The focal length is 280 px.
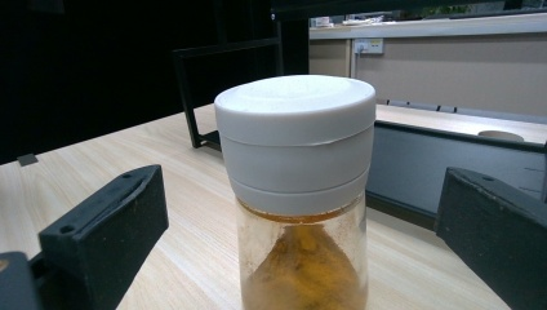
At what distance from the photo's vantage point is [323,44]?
181.9 centimetres

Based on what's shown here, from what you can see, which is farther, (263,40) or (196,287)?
(263,40)

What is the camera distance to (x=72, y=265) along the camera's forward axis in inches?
2.25

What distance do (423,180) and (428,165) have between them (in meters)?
0.033

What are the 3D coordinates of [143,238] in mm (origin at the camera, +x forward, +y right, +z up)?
(80, -37, -24)

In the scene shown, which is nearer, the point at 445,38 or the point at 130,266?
the point at 130,266

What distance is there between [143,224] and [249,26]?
1311 mm

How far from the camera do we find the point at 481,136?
1.164ft

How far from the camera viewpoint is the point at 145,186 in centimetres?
7.9

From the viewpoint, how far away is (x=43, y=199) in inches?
12.44

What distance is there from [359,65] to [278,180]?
187.8 cm

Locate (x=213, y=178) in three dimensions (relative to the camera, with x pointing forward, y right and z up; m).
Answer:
(0.334, -0.070, -0.028)

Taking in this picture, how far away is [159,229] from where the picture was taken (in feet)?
0.292

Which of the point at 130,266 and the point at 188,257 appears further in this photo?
the point at 188,257

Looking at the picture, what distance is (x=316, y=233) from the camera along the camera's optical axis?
9.7 cm

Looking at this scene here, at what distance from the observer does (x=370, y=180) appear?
0.964 feet

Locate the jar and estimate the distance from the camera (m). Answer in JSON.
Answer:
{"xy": [299, 187], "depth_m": 0.086}

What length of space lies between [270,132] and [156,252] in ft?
0.648
